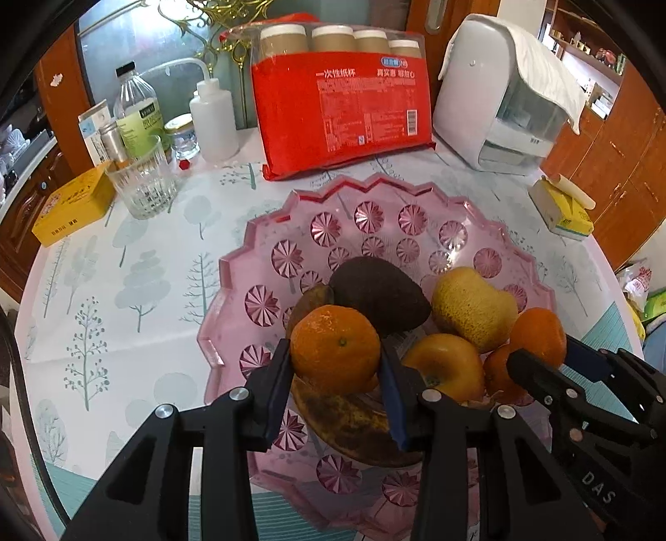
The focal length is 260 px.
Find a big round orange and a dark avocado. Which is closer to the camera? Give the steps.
Big round orange: at (334, 348), depth ≈ 9.5 cm
Dark avocado: at (371, 286), depth ≈ 17.5 cm
Compare the depths: 9.5 < 17.5
Closer: big round orange
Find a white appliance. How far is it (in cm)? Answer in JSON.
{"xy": [503, 128], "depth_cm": 27.7}
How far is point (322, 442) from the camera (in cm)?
13.6
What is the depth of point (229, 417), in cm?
6.5
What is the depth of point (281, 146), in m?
0.262
